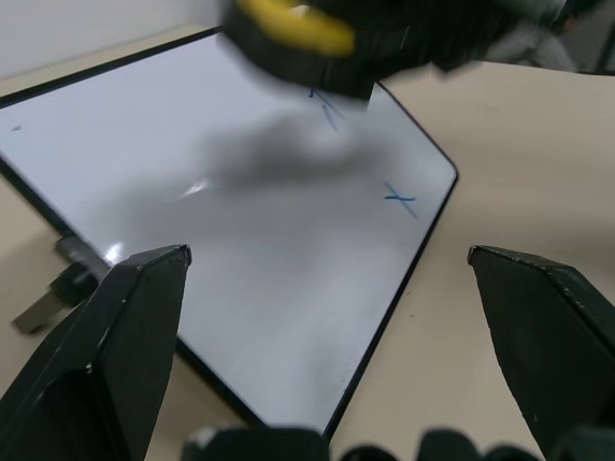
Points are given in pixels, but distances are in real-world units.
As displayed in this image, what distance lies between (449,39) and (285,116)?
0.429ft

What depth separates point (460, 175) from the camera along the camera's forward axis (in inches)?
14.85

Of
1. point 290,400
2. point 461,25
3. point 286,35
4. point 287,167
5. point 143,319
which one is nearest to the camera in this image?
point 143,319

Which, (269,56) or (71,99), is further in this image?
(71,99)

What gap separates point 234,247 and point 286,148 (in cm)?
8.1

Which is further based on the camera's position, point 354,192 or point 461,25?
point 354,192

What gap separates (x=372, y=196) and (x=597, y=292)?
21.5 cm

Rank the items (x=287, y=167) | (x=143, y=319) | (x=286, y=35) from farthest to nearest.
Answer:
(x=287, y=167), (x=286, y=35), (x=143, y=319)

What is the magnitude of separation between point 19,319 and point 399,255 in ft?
0.740

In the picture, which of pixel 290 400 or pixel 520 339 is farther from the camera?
pixel 290 400

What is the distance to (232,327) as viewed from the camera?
185 millimetres

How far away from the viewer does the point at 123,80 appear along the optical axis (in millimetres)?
209

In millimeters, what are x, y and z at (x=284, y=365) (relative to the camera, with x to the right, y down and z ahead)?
(-11, 61, 192)

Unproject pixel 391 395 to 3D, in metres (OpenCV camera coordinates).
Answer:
(0.041, 0.081, 0.209)

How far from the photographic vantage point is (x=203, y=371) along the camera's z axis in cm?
16.9

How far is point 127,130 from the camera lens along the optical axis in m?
0.198

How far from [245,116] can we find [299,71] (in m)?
0.117

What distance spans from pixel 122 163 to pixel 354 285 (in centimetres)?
13.5

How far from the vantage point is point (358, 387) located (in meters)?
0.213

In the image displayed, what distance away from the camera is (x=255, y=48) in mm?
130

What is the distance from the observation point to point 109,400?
6.0 cm

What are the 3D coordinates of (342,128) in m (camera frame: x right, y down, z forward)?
(0.024, -0.072, 0.298)

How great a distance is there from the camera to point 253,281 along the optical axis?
202 millimetres
